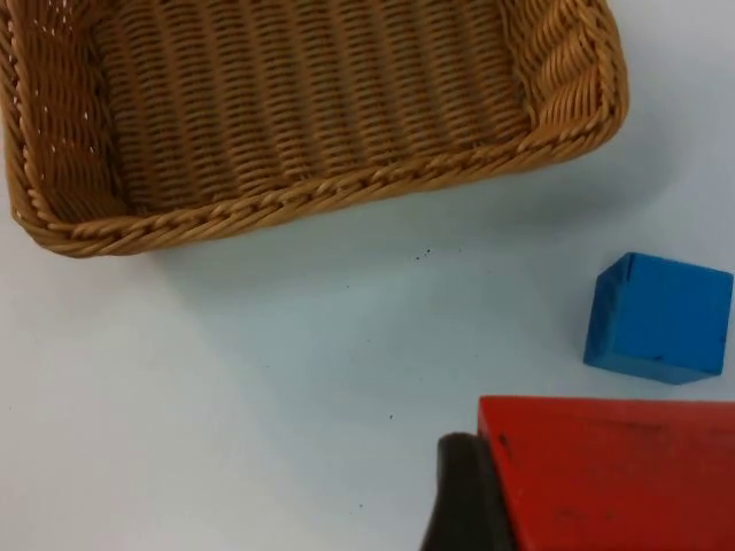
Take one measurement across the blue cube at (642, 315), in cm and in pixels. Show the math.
Real size ≈ 6.3 cm
Edge pixels: (593, 305), (727, 333)
Size in the image = √((727 − 593)² + (333 − 305)²) = 137 px
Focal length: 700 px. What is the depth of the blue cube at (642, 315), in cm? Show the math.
Depth = focal length × real size / size in the image = 700 × 6.3 / 137 = 32.2 cm
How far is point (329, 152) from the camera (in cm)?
38.1
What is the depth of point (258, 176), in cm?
37.9
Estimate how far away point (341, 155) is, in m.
0.381
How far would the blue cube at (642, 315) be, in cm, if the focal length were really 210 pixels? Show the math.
Depth = focal length × real size / size in the image = 210 × 6.3 / 137 = 9.7 cm
